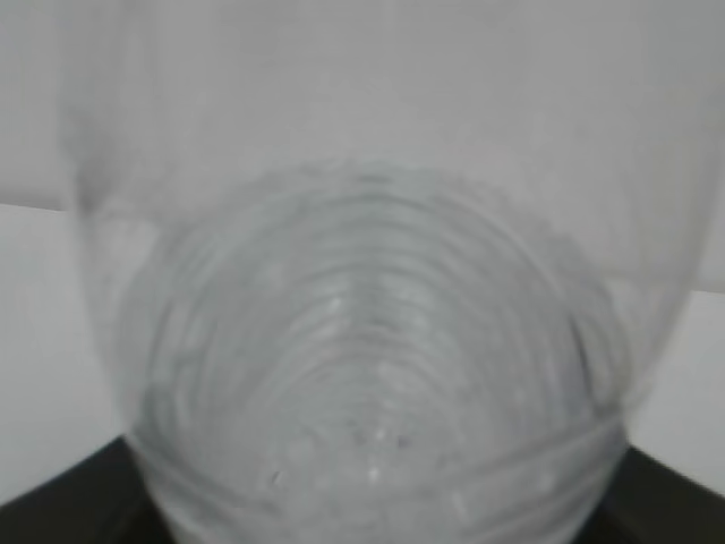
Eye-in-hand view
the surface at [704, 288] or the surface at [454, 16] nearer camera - The surface at [454, 16]
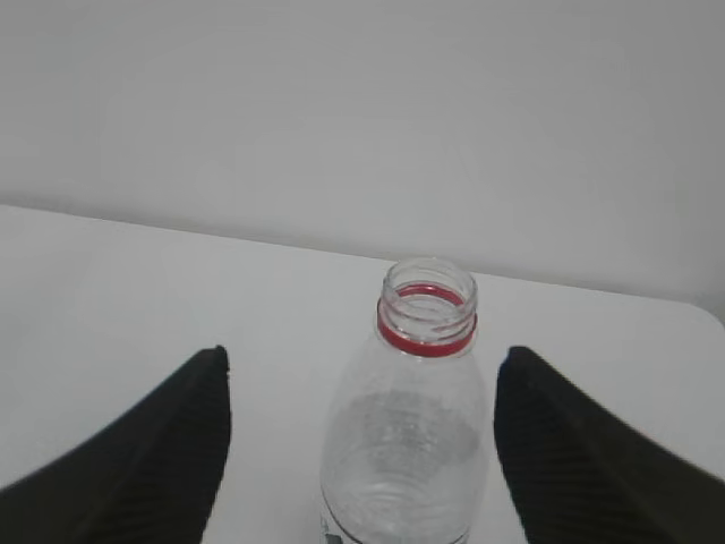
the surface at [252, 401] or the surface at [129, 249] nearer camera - The surface at [252, 401]
